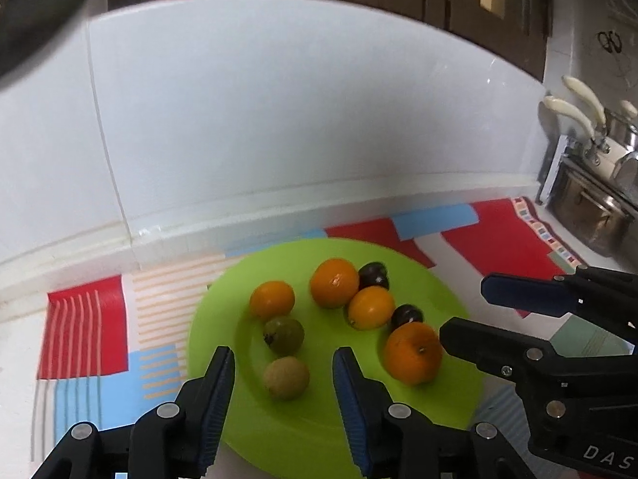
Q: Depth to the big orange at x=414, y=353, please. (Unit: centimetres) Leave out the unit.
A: 17.0
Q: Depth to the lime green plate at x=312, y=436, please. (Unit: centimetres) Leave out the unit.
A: 15.9
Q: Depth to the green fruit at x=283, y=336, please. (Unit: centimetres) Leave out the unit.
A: 19.7
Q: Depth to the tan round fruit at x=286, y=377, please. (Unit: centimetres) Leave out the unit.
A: 17.4
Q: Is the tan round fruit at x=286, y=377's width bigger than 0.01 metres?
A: yes
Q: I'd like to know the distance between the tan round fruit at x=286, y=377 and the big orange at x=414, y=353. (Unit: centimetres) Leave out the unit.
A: 8.1
